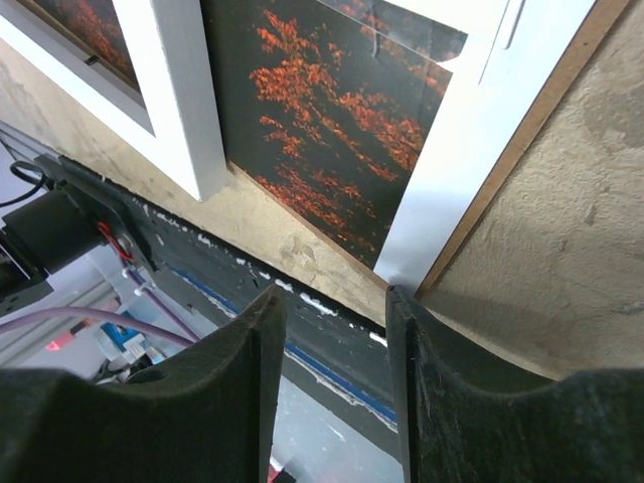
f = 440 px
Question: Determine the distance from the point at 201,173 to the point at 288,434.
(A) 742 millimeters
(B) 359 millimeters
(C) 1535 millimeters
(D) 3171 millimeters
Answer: (B)

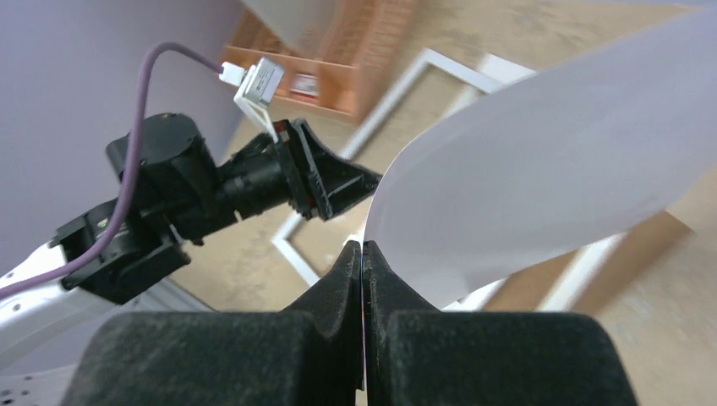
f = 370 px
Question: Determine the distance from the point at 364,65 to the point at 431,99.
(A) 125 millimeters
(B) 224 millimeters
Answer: (A)

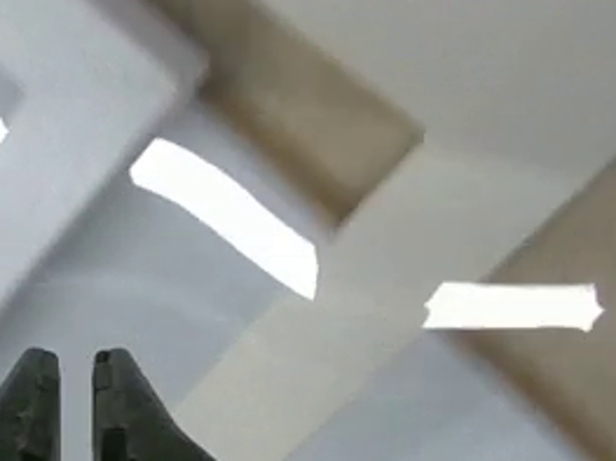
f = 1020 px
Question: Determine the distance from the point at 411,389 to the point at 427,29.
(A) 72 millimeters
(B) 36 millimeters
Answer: (A)

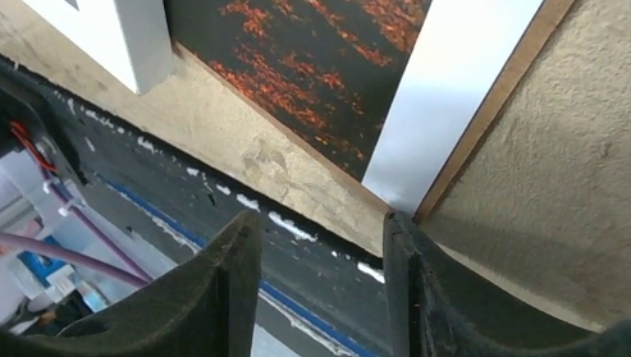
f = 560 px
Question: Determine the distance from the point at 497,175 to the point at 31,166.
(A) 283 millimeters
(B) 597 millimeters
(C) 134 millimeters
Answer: (B)

